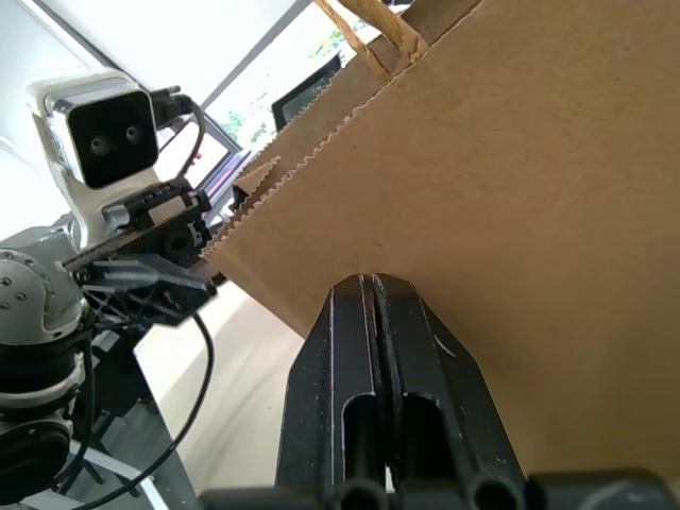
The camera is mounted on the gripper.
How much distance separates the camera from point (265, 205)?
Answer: About 98 mm.
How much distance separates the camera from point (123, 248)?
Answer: About 181 mm.
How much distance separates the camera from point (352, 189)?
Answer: About 93 mm.
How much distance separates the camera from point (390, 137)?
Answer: About 87 mm.
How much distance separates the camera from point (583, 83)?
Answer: About 77 mm.
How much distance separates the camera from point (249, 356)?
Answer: About 369 mm.
